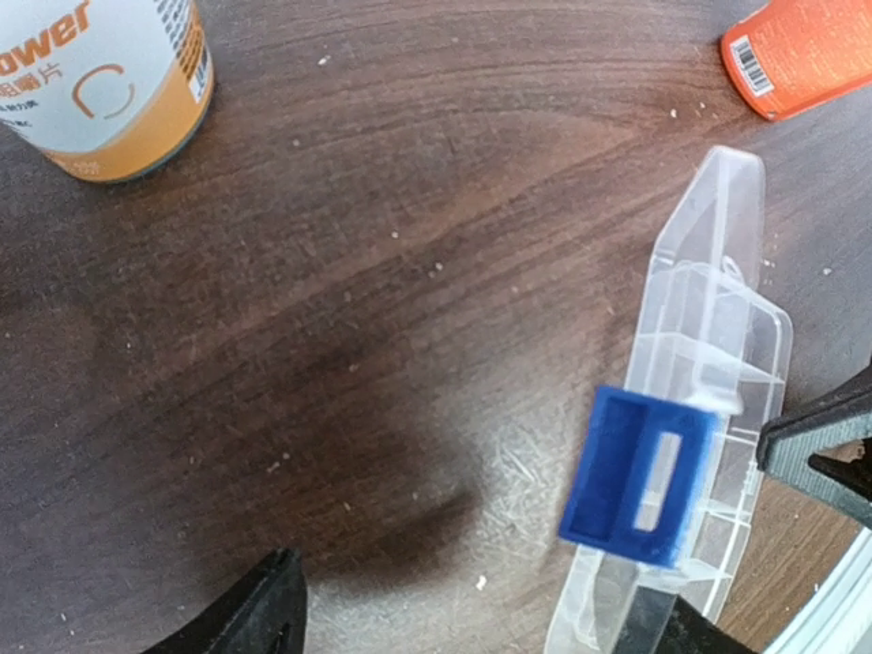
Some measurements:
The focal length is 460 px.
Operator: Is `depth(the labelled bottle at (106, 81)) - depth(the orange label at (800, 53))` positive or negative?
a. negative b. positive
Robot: a
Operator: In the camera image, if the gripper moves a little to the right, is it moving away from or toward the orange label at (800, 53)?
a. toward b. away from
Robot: a
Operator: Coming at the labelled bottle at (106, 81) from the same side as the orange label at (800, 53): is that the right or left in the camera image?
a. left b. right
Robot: b
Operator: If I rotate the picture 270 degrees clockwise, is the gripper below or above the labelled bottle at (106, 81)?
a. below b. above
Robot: b
